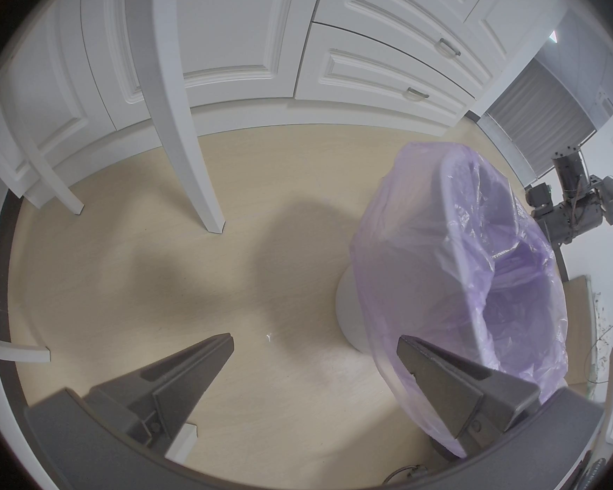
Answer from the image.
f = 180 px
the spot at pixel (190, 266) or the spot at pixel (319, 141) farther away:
spot at pixel (319, 141)
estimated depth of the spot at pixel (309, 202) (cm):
35.4
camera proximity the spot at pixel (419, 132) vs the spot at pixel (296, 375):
spot at pixel (296, 375)
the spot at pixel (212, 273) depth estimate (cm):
26.5
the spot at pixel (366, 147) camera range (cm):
47.5
